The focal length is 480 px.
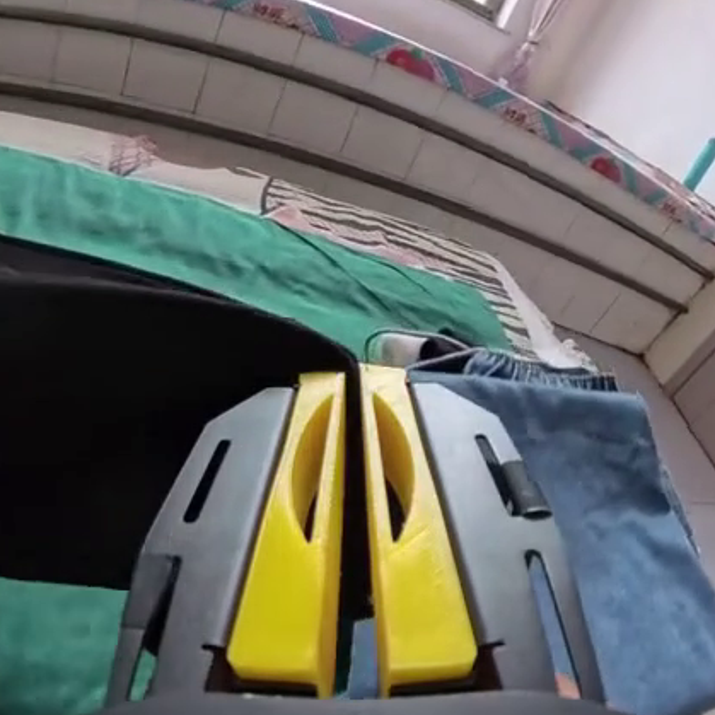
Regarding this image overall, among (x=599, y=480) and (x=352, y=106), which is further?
(x=352, y=106)

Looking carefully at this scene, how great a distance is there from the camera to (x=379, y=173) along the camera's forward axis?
1.662 metres

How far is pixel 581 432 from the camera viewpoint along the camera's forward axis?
50.1 centimetres

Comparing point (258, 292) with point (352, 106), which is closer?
point (258, 292)

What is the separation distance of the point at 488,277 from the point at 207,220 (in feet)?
2.182

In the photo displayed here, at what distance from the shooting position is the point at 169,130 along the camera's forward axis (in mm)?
1412

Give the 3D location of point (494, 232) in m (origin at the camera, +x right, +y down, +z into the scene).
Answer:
(0.551, -0.510, 1.877)

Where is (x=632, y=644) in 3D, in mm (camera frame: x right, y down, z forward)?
(247, 255, 342)

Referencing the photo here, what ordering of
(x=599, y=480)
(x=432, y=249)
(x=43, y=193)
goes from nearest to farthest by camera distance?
(x=599, y=480)
(x=43, y=193)
(x=432, y=249)

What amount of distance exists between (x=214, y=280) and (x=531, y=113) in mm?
1423

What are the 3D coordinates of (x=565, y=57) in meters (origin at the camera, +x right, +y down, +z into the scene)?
(1.618, -2.388, 3.181)

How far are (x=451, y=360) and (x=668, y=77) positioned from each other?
330.7cm

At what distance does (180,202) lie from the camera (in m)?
0.799

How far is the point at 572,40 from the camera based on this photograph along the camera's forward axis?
3088mm

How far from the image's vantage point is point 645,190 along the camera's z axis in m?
1.816

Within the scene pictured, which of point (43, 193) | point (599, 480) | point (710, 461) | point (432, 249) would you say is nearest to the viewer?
point (599, 480)

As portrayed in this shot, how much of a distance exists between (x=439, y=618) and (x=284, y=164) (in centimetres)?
168.5

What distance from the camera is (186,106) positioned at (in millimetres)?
1415

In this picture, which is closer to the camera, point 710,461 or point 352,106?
point 352,106

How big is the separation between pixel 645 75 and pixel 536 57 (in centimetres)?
85.4

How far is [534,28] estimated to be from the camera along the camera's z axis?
9.630ft

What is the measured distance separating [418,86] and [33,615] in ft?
5.497

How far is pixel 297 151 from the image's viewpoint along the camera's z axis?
1.559 metres
